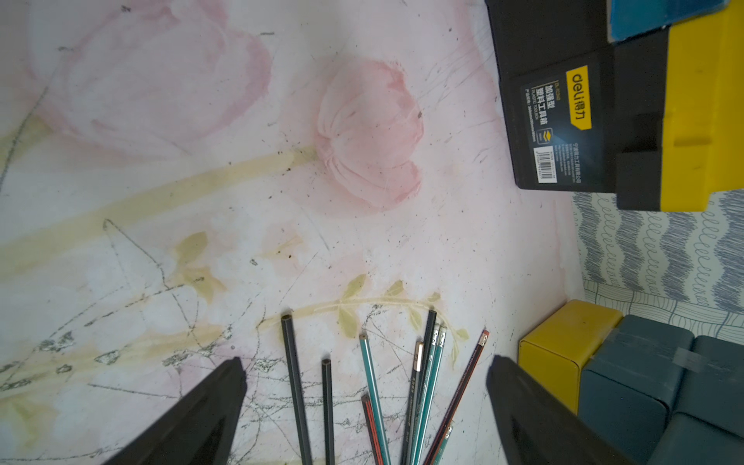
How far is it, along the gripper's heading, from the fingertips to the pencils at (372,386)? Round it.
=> 8 cm more.
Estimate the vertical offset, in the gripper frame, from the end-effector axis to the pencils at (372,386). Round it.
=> Shift 13 cm down.
